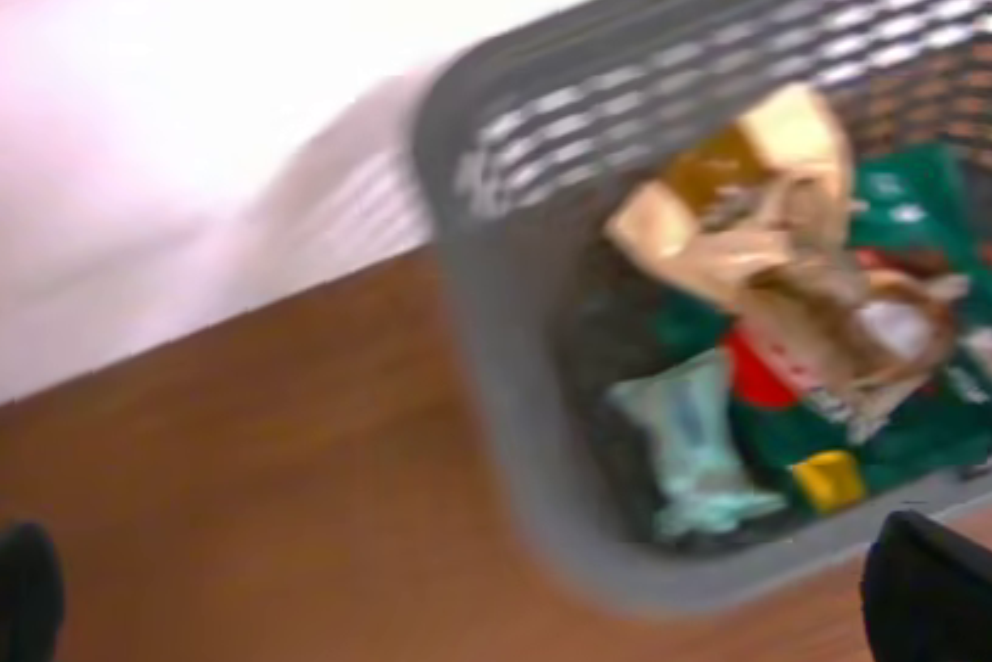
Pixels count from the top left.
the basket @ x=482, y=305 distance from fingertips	0.268 m
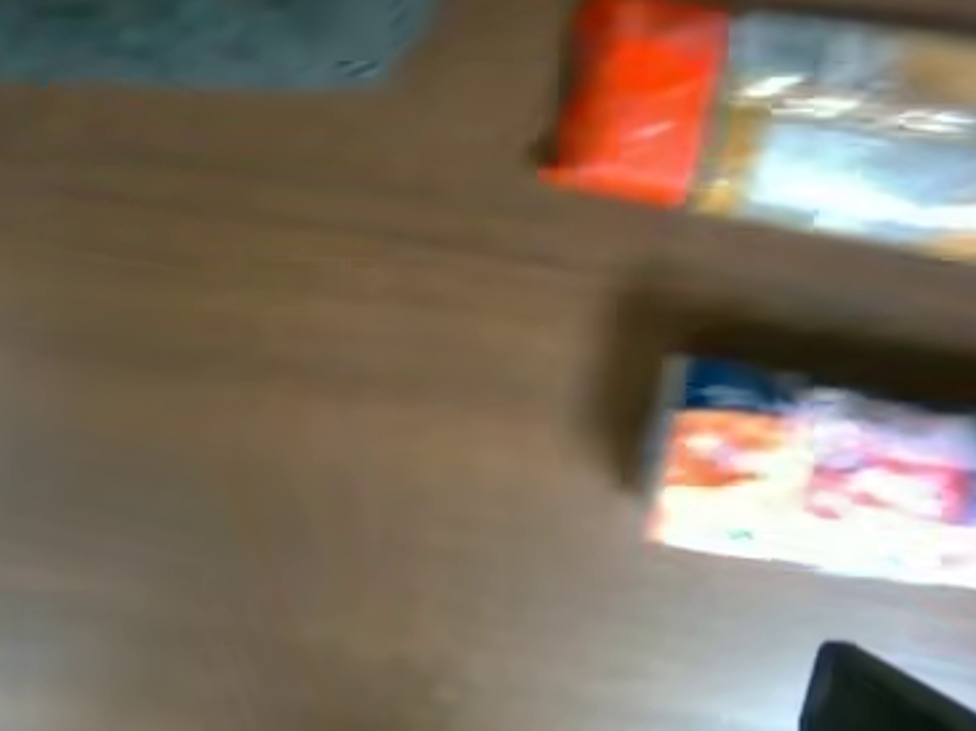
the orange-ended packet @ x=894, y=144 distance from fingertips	0.339 m
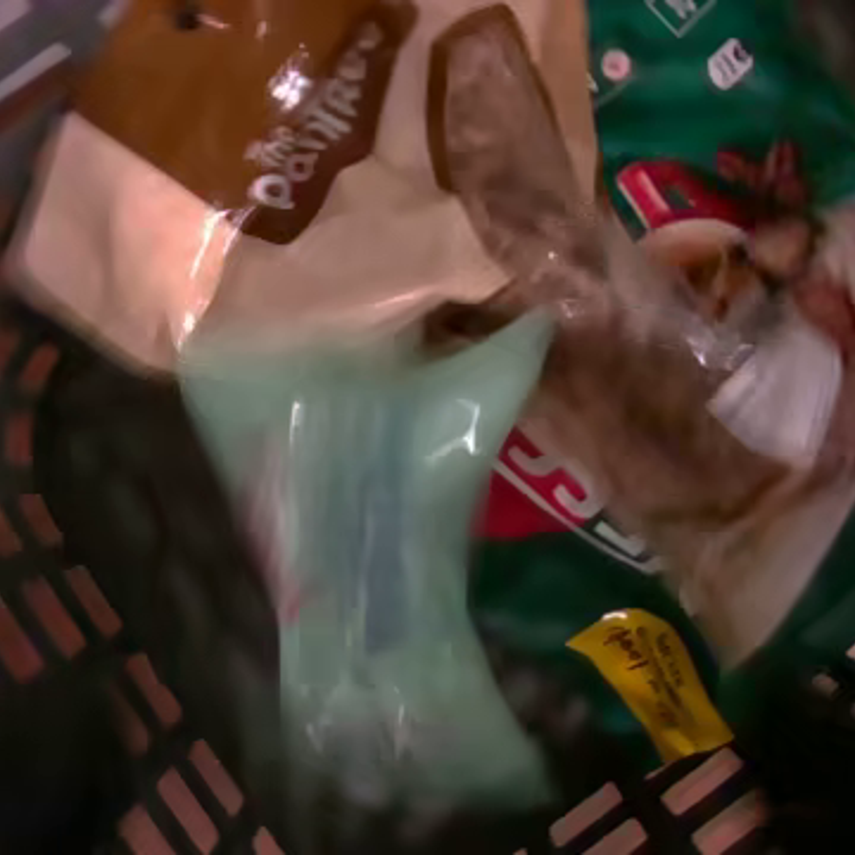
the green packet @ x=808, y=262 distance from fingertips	0.158 m
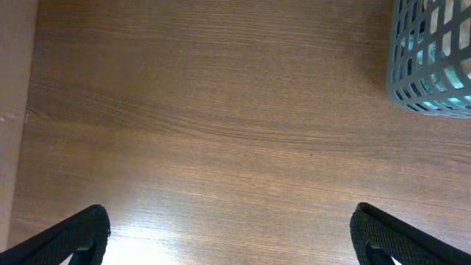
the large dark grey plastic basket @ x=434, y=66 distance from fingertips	0.261 m
